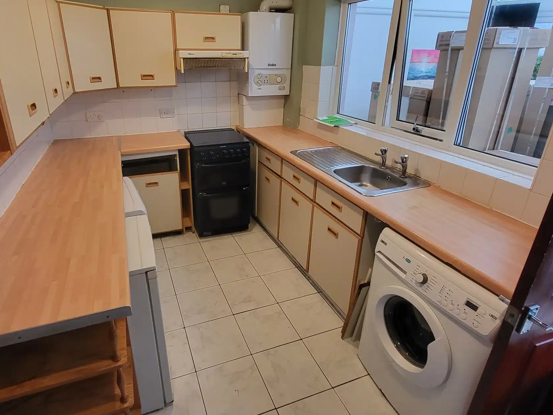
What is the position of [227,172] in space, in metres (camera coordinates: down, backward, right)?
(-0.30, -2.79, -0.43)

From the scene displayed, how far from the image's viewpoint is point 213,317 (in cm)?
214

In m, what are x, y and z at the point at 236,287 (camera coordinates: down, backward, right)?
(0.55, -2.41, -0.30)

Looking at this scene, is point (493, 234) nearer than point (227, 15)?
Yes

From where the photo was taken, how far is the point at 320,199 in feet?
7.11

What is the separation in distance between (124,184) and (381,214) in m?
1.52

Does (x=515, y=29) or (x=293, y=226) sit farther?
(x=293, y=226)

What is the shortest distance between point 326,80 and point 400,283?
6.30 ft

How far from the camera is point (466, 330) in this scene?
130cm

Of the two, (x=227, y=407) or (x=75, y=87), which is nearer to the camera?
(x=227, y=407)

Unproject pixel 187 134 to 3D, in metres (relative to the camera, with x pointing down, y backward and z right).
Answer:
(-0.66, -2.93, -0.81)

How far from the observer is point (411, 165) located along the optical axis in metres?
2.14

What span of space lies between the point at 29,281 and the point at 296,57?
2.68 metres

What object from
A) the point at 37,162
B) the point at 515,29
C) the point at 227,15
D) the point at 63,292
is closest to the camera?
the point at 63,292

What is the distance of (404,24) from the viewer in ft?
7.46

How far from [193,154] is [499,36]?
2.06 metres

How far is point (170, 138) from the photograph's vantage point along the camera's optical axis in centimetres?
281

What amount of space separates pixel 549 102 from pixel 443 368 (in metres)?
1.34

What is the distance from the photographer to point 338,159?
7.95 ft

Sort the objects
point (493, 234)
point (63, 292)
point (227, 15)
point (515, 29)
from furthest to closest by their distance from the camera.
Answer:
1. point (227, 15)
2. point (515, 29)
3. point (493, 234)
4. point (63, 292)

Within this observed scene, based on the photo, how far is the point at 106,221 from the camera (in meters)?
1.52

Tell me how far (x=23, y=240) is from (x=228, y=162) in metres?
1.66

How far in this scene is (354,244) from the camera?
1.91 meters
